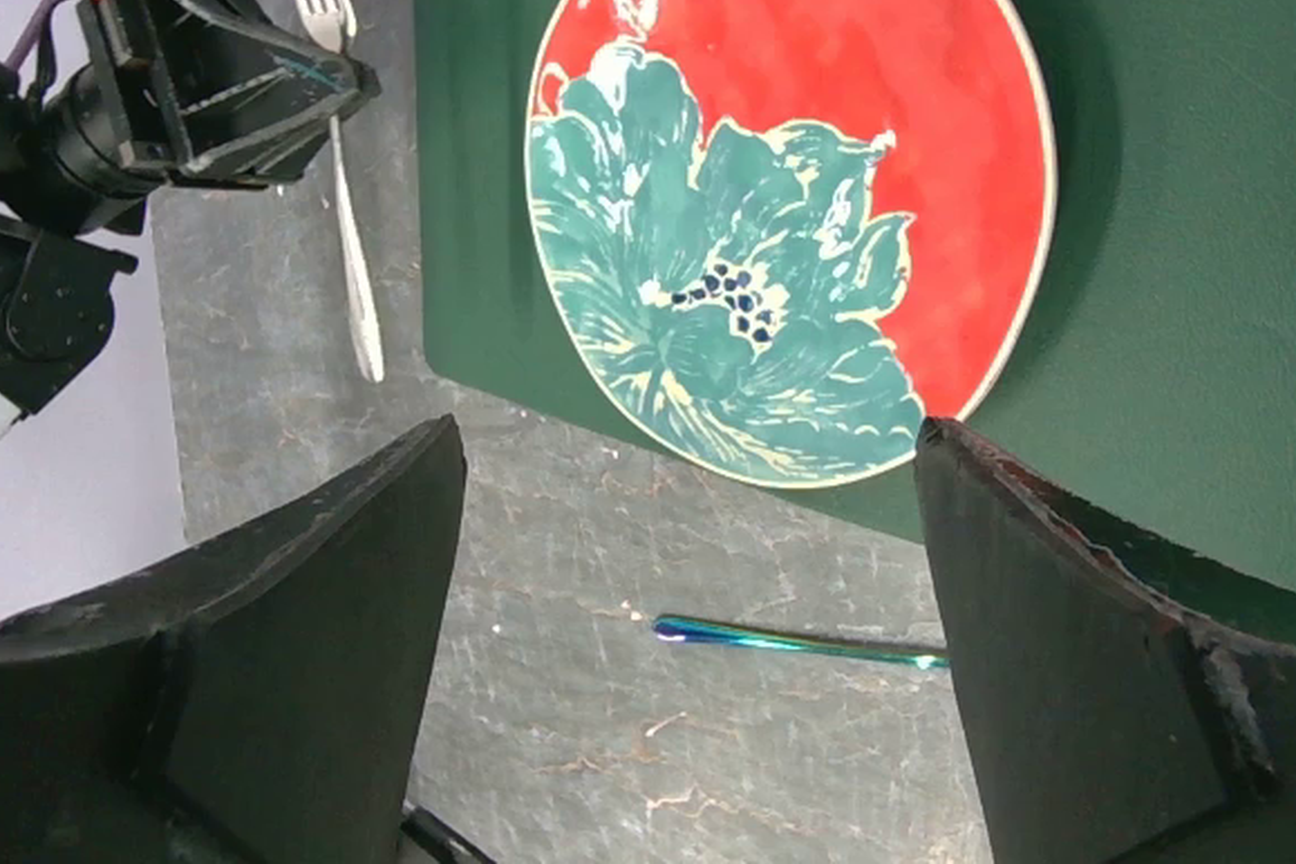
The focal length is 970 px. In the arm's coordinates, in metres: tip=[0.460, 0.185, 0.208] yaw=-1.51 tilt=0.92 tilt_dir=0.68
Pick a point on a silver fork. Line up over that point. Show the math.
Silver fork: at (323, 3)
Spot straight below the gripper: (1069, 293)
Offset right in the picture ≈ -0.303 m
Offset up in the picture ≈ 0.108 m
Picture right, in the arm's axes = (cos(yaw), sin(yaw)) = (cos(-1.51), sin(-1.51)) = (0.061, -0.998)
Picture up, in the arm's axes = (-sin(yaw), cos(yaw)) = (0.998, 0.061)
Move = offset right · picture right + offset up · picture up = -0.303 · (0.061, -0.998) + 0.108 · (0.998, 0.061) = (0.089, 0.309) m
Target = tip + move = (0.460, 0.185) + (0.089, 0.309) = (0.549, 0.494) m
Length of the move = √(0.089² + 0.309²) = 0.322 m
Lined up already (within 0.02 m)? 0.322 ≥ 0.02, so no
